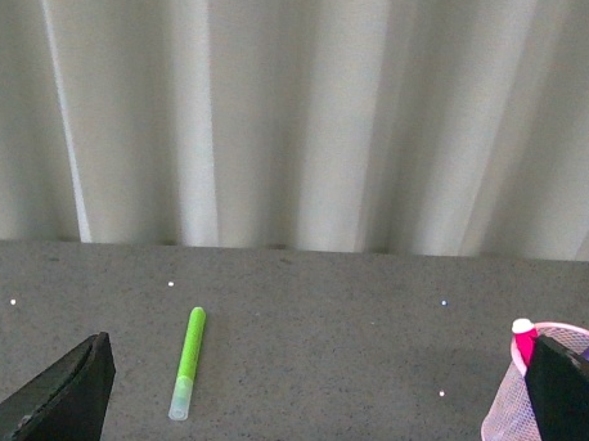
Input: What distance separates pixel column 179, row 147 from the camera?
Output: Its depth is about 60.3 cm.
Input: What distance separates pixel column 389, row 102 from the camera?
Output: Its depth is about 58.3 cm.
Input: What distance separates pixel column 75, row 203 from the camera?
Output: Its depth is about 63.0 cm.
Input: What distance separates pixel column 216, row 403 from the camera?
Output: Its depth is about 43.2 cm.
